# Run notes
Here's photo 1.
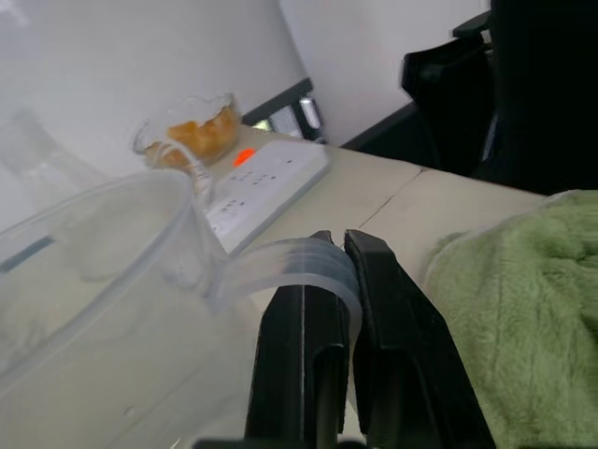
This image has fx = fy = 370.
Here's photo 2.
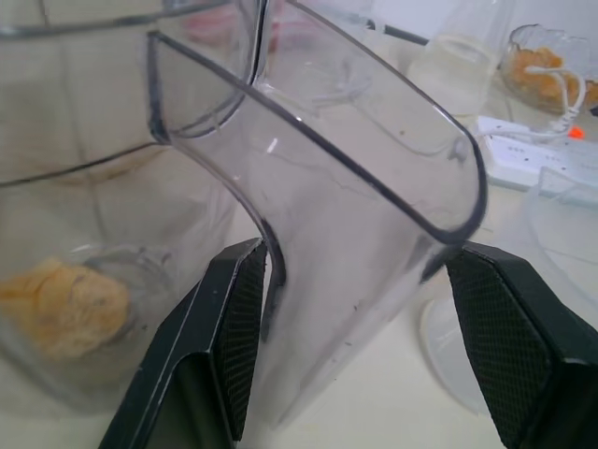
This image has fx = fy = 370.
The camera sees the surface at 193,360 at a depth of 0.057 m.
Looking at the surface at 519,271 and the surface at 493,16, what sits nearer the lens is the surface at 519,271.
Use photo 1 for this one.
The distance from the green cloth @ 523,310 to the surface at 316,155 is 0.262 m.
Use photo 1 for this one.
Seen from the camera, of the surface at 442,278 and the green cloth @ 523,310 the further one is the surface at 442,278.
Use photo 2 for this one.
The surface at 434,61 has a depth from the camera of 0.431 m.
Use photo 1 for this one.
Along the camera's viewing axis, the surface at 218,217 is 0.347 m out.
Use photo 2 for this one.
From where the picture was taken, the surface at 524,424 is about 0.063 m away.
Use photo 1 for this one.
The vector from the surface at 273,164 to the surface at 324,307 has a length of 0.339 m.
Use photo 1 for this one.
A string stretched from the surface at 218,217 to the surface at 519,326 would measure 0.266 m.
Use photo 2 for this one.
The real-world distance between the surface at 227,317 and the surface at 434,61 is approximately 0.457 m.
